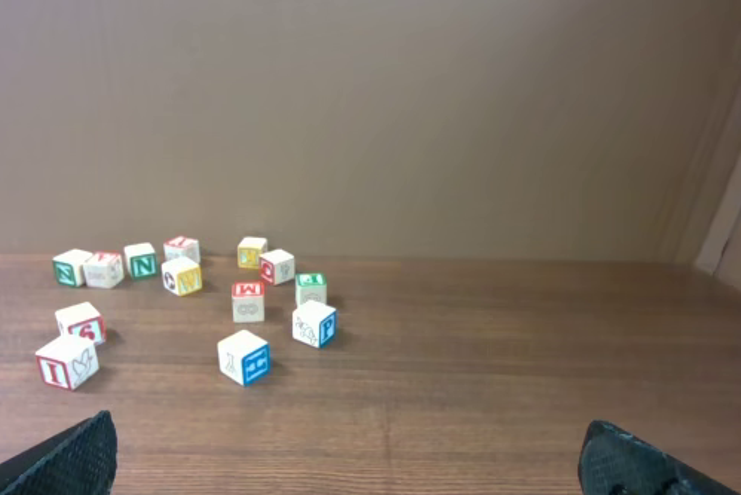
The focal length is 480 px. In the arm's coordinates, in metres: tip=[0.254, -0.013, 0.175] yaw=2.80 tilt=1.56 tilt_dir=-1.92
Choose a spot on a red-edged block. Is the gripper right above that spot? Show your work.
Red-edged block: at (242, 289)
Going straight down, the gripper lands: below the image
Gap right in the image ≈ -0.100 m
Gap up in the image ≈ 0.358 m
Image right, in the arm's axes = (cos(yaw), sin(yaw)) = (cos(2.80), sin(2.80)) = (-0.942, 0.335)
Image up, in the arm's axes = (-sin(yaw), cos(yaw)) = (-0.335, -0.942)
Move = gap right × image right + gap up × image up = -0.100 × (-0.942, 0.335) + 0.358 × (-0.335, -0.942) = (-0.026, -0.371) m
Target = tip + move = (0.254, -0.013) + (-0.026, -0.371) = (0.228, -0.384) m
Length of the move = √((-0.026)² + (-0.371)²) = 0.372 m
Lined up (within 0.02 m)? 0.372 ≥ 0.02, so no
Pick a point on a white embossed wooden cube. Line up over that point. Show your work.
White embossed wooden cube: at (80, 321)
Going straight down, the gripper lands: below the image
Gap right in the image ≈ -0.228 m
Gap up in the image ≈ 0.289 m
Image right, in the arm's axes = (cos(yaw), sin(yaw)) = (cos(2.80), sin(2.80)) = (-0.942, 0.335)
Image up, in the arm's axes = (-sin(yaw), cos(yaw)) = (-0.335, -0.942)
Move = gap right × image right + gap up × image up = -0.228 × (-0.942, 0.335) + 0.289 × (-0.335, -0.942) = (0.118, -0.349) m
Target = tip + move = (0.254, -0.013) + (0.118, -0.349) = (0.372, -0.362) m
Length of the move = √(0.118² + (-0.349)²) = 0.368 m
Already lined up (within 0.02 m)? 0.368 ≥ 0.02, so no
